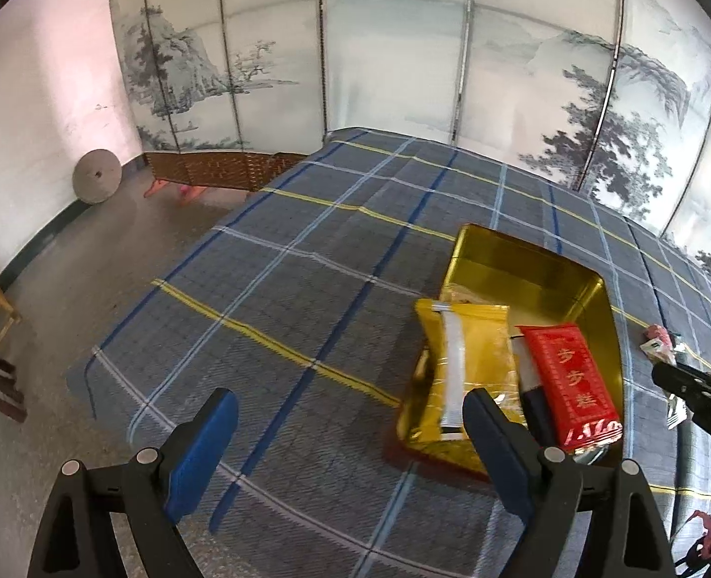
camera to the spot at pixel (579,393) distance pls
15.9cm
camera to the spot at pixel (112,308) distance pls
107.7cm
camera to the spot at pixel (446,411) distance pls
15.4cm
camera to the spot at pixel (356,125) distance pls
106.3cm
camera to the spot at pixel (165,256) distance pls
131.5cm
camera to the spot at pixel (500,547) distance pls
13.4cm
